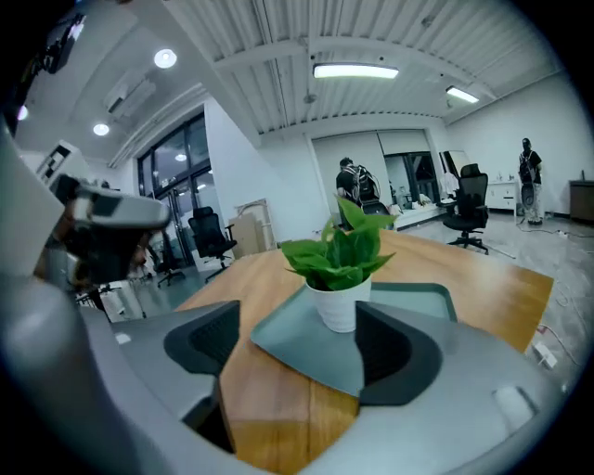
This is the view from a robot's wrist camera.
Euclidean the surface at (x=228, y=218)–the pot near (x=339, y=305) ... 336 centimeters.
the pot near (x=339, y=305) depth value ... 19 centimeters.
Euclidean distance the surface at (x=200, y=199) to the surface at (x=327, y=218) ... 342 centimeters.
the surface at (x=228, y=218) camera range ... 308 centimeters.
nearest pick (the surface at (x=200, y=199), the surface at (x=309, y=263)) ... The surface at (x=309, y=263).
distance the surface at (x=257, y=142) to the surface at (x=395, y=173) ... 355 centimeters.
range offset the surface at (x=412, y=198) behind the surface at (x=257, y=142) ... 60 centimeters.
